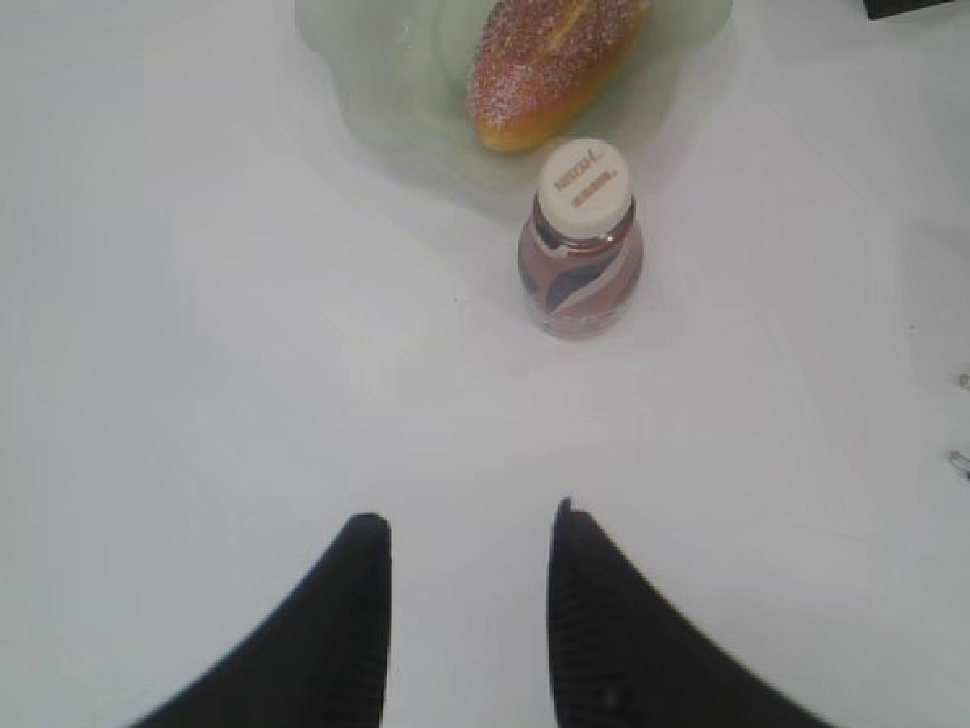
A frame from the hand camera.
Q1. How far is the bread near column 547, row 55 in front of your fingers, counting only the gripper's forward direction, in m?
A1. 0.311 metres

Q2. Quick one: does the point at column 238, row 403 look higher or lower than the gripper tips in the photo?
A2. higher

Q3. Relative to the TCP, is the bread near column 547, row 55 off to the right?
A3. yep

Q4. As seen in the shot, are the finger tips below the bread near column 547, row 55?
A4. yep

